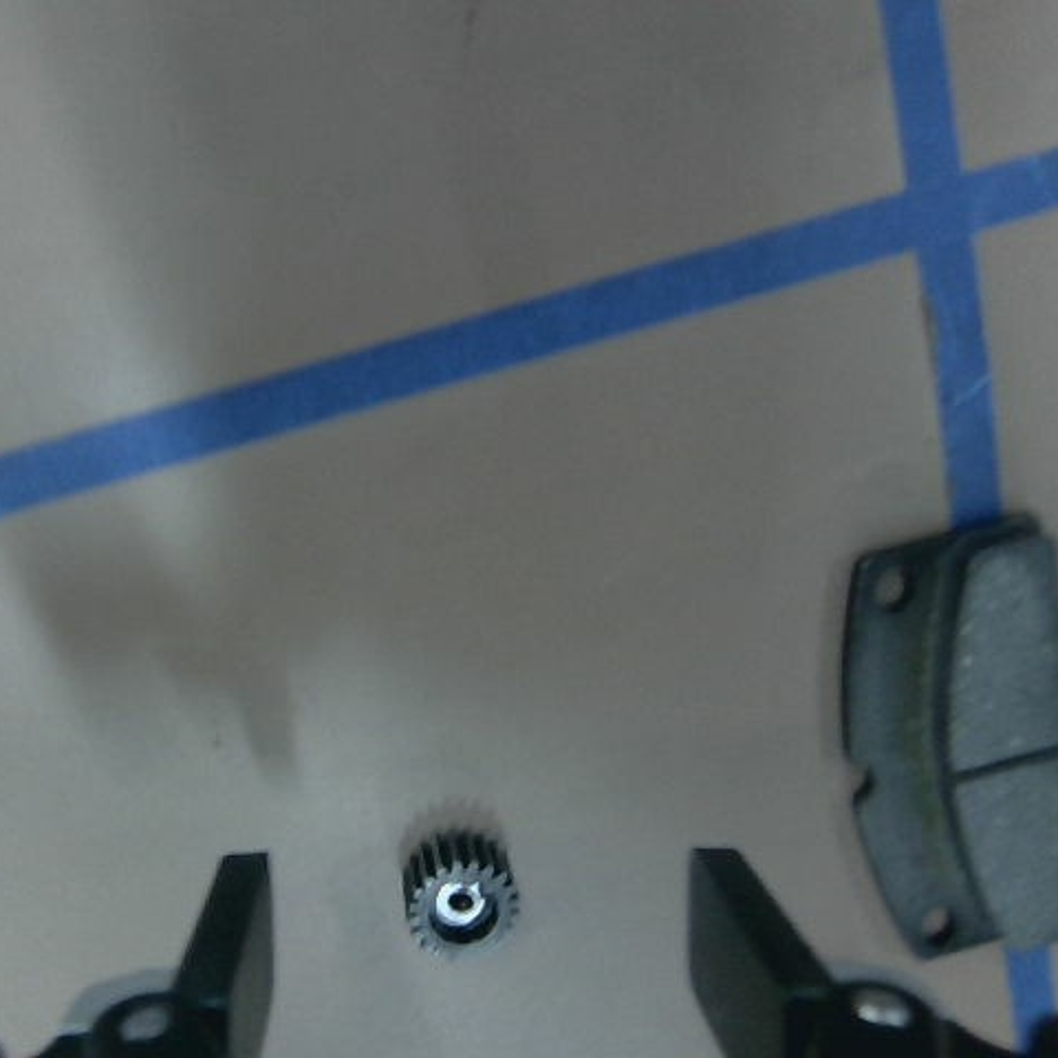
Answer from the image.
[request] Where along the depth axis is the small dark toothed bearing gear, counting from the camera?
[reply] Depth: 21.1 cm.
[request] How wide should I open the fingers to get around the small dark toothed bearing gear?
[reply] Looks like 2.2 cm.
